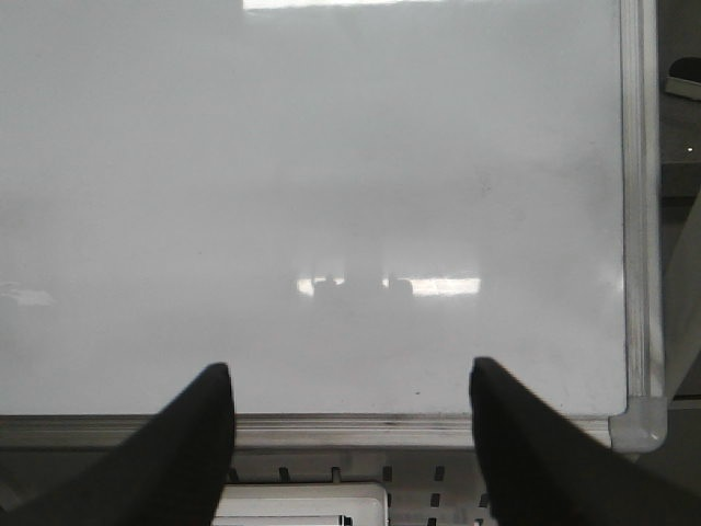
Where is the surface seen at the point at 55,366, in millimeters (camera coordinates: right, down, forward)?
(-171, 65, 308)

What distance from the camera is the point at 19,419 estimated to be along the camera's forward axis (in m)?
0.31

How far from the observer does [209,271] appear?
30.6 centimetres

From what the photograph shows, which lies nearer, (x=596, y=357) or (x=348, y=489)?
(x=596, y=357)

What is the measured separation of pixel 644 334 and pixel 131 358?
28.4cm

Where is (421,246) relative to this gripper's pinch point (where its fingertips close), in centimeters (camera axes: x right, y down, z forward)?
(3.7, -3.5, 18.6)

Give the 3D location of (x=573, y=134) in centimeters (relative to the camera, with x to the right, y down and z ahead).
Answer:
(12.1, -6.5, 29.9)

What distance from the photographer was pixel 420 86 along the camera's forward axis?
30.2 centimetres

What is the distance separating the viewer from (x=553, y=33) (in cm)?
29.9

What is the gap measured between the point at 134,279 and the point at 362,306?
13.1cm

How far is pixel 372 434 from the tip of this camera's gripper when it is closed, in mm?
198

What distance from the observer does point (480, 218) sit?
0.989 ft

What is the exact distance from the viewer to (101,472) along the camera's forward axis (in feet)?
0.24

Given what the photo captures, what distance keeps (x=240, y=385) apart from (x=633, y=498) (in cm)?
26.6

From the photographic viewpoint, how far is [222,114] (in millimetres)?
305

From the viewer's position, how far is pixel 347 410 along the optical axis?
11.99 inches

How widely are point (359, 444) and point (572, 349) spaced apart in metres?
0.13

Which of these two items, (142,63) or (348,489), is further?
(348,489)

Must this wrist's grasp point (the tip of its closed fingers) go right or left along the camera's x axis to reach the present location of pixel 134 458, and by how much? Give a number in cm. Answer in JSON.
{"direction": "left", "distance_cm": 3.2}

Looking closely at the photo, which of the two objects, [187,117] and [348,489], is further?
[348,489]

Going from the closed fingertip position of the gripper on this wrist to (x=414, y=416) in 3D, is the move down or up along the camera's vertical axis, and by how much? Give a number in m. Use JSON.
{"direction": "down", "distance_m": 0.061}

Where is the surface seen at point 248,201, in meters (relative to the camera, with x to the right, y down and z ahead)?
(-0.061, -0.029, 0.305)

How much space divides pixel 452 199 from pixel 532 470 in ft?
0.76

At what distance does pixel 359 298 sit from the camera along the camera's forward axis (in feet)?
1.00

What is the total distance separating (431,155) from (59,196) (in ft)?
0.69
